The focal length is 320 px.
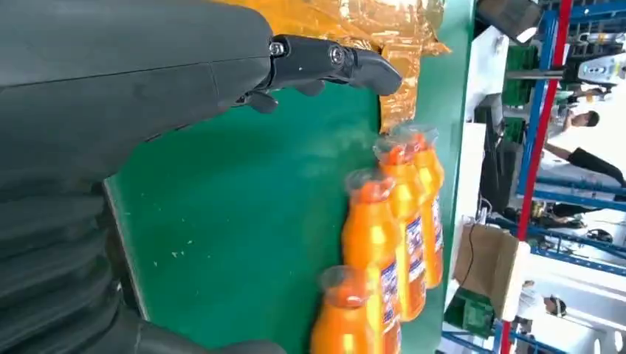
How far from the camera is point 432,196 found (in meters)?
0.50

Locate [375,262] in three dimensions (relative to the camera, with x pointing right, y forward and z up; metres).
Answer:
(0.070, 0.387, -0.103)

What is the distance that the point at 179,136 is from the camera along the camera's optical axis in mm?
212

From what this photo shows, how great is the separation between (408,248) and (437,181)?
0.12 m

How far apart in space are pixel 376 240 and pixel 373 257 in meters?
0.02

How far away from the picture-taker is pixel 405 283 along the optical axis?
0.47 meters

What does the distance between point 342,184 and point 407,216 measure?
0.11 m

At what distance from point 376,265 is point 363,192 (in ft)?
0.31

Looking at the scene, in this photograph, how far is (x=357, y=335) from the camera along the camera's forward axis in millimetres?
358

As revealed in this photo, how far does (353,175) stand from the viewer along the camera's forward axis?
15.65 inches

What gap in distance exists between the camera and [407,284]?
478 millimetres

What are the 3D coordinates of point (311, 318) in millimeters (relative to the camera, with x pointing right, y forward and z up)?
(-8, 379, -168)

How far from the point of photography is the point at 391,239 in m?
0.39

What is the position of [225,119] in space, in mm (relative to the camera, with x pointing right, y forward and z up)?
(-71, 240, 45)

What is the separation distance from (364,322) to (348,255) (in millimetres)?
79

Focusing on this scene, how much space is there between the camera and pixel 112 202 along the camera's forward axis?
0.18m

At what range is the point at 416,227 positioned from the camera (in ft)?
1.54
